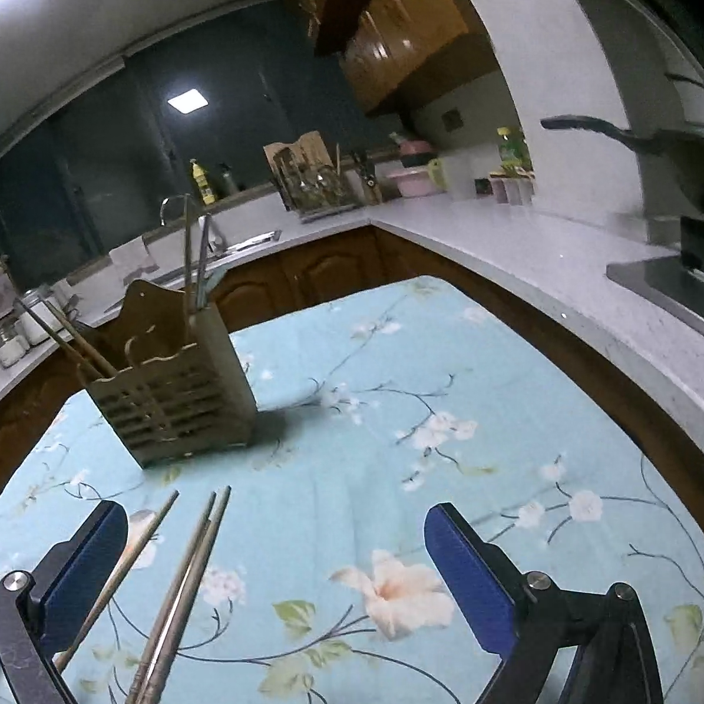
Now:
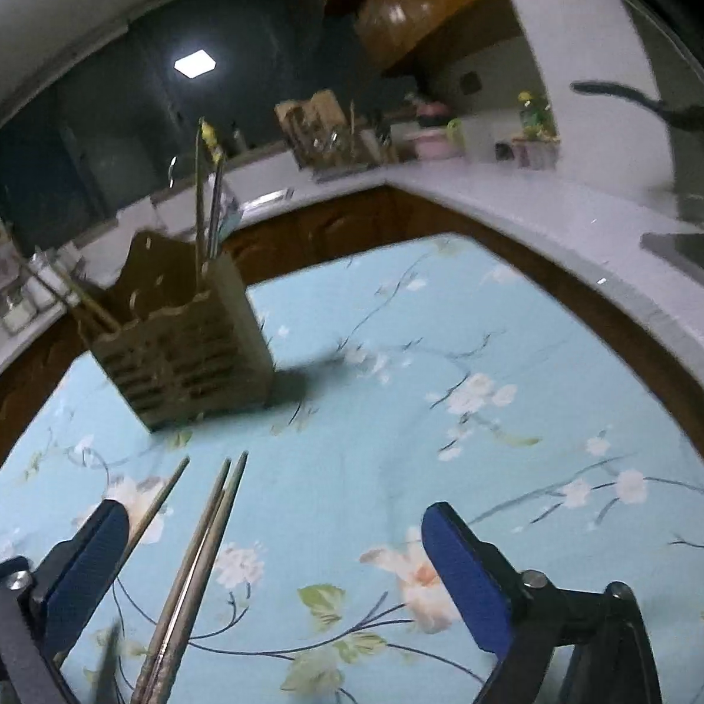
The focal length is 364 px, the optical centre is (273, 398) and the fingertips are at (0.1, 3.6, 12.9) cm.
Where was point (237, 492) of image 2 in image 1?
[221, 521]
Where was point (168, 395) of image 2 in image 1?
[159, 434]
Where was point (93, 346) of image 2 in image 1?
[89, 387]
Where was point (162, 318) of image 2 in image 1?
[154, 365]
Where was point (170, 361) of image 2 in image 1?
[160, 403]
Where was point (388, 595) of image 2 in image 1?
[353, 608]
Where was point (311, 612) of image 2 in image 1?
[285, 624]
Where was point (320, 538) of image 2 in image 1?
[294, 561]
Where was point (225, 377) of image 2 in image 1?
[211, 419]
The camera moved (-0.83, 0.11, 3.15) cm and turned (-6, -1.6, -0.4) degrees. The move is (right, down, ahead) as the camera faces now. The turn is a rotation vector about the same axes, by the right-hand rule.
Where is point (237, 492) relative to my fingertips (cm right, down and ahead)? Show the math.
Match in image 1: (221, 521)
Lens distortion: too large to triangulate
Depth by eye ≈ 26.0 cm
Right of the camera ≈ -2.7 cm
Down from the camera ≈ 6.9 cm
Offset = (right, down, depth) − fingertips = (-2.7, 6.9, 26.0) − (0.1, 3.6, 12.9) = (-2.8, 3.3, 13.1) cm
Between the fingers? no
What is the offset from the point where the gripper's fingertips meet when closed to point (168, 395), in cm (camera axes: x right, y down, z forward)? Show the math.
Match in image 1: (159, 434)
Lens distortion: small
Corrected for the turn = (159, 434) rotated by (6, 1.6, 0.4) degrees = (170, 395)
Disparity in x = 170 − 168 = 2 px, too small to triangulate
Depth by eye ≈ 33.9 cm
Right of the camera ≈ -10.1 cm
Down from the camera ≈ -0.4 cm
Offset = (right, down, depth) − fingertips = (-10.1, -0.4, 33.9) − (0.1, 3.6, 12.9) = (-10.2, -4.0, 21.0) cm
Between the fingers? no
